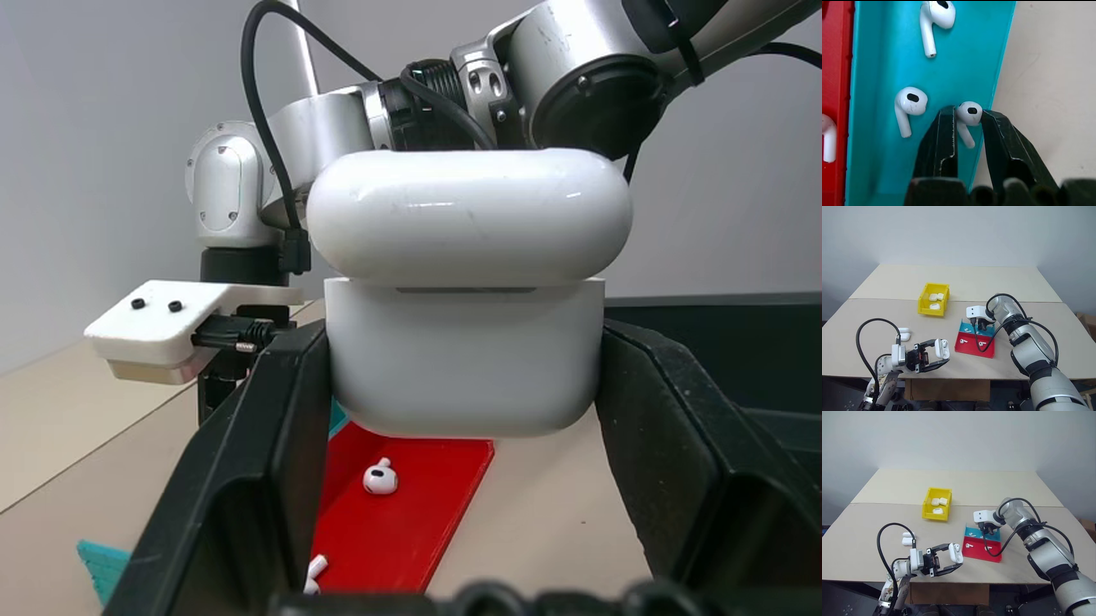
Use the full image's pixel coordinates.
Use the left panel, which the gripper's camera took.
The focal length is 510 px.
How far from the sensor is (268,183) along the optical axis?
0.826 feet

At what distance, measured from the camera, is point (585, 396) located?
0.285 ft

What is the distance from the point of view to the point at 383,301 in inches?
3.43

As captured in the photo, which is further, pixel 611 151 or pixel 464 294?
pixel 611 151

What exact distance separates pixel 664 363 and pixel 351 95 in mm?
218

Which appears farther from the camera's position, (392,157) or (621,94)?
(621,94)

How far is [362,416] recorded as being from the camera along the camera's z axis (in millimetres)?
92

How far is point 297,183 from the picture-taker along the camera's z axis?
0.242 m

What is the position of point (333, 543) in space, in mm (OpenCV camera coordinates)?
(-36, 107, 231)

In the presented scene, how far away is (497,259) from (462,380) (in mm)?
24

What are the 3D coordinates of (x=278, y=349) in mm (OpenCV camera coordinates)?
(-22, 7, 83)

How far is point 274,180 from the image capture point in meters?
0.250

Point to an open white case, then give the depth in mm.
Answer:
[470,310], 87 mm

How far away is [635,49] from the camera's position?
0.714 feet

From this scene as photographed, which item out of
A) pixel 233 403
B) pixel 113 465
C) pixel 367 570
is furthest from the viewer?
pixel 113 465

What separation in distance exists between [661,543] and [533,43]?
0.746 feet

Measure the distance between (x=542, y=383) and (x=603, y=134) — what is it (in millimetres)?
195

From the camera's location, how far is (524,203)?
0.072 m
